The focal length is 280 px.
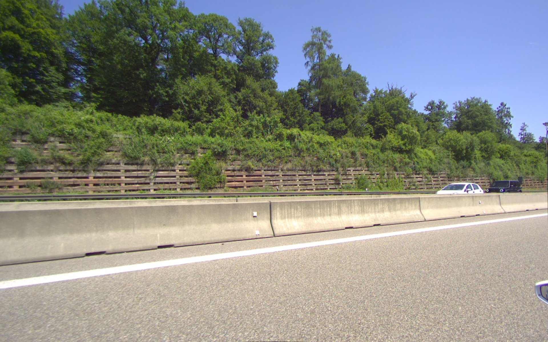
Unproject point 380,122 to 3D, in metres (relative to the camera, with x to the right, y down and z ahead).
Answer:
(27.38, -12.76, 73.79)

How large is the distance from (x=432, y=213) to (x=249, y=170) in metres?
23.5

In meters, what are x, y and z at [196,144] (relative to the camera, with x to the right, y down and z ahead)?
(-8.39, -2.89, 29.69)

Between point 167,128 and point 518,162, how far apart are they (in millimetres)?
82868

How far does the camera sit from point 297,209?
7.28 m

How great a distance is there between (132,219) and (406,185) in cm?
4707

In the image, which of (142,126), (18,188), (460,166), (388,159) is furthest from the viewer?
(460,166)

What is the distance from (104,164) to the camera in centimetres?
2479

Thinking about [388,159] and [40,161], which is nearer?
[40,161]

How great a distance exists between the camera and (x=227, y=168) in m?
30.9

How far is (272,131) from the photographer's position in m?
35.5

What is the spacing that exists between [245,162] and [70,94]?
37171 mm

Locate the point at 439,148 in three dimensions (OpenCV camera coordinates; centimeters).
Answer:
(3133, -449, 5403)

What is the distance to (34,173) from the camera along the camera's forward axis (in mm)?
22256

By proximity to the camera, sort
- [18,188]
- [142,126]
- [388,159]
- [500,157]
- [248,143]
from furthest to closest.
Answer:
[500,157] → [388,159] → [248,143] → [142,126] → [18,188]

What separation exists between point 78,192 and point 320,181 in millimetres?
26423

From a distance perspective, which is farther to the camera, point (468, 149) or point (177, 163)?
point (468, 149)

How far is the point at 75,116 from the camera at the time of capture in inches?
963

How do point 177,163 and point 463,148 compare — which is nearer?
point 177,163

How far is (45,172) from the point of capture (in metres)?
22.6

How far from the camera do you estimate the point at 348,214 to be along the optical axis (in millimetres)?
8135

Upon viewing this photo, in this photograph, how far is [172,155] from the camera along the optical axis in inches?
1105

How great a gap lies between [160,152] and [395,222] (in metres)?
24.4
